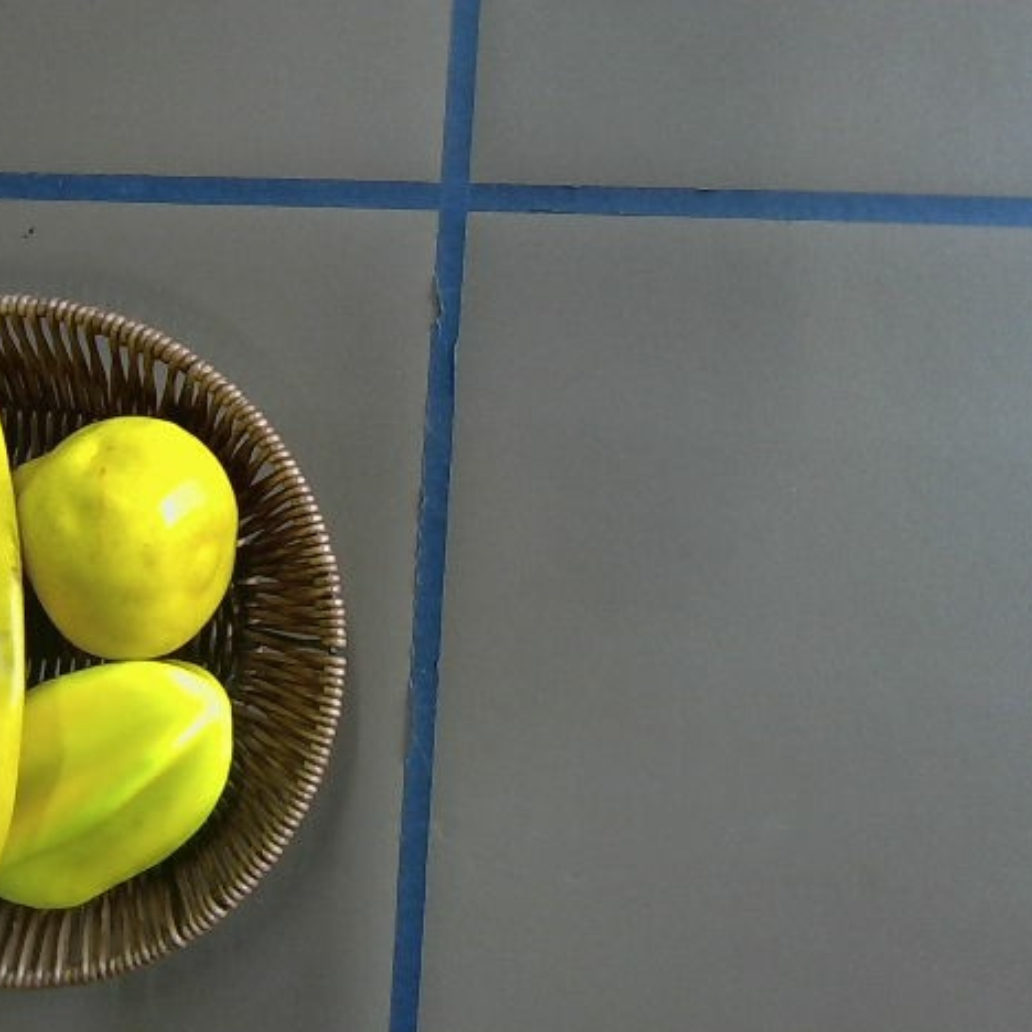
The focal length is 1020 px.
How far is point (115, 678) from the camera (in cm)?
31.6
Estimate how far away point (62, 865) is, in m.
0.312
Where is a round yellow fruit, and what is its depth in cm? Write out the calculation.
Location: (129, 512)
Opposite edges: (121, 417), (138, 657)
Size in the image = √((138 − 121)² + (657 − 417)²) = 241 px
True size ≈ 7.5 cm
Depth = focal length × true size / size in the image = 1020 × 7.5 / 241 = 31.7 cm
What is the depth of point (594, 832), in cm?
36.5
